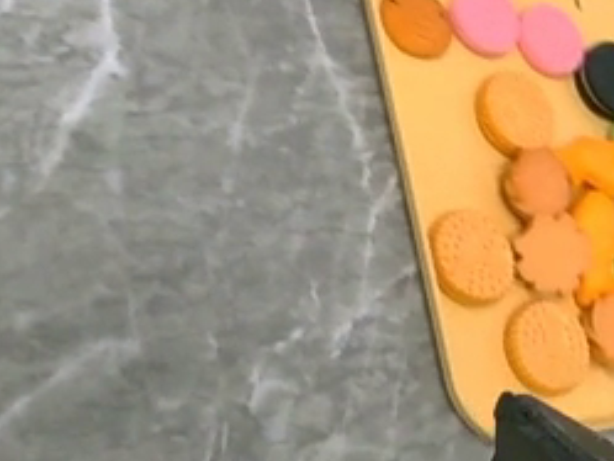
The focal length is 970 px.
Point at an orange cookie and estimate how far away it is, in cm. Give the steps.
Location: (543, 336)
Opposite edges: (525, 304), (567, 388)
Apparent size = √((567 - 525)² + (388 - 304)²) = 94 px
True size ≈ 4.6 cm
Distance = focal length · true size / apparent size = 970 · 4.6 / 94 = 47.5 cm
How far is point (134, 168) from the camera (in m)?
0.426
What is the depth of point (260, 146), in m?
0.457
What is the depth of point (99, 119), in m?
0.426
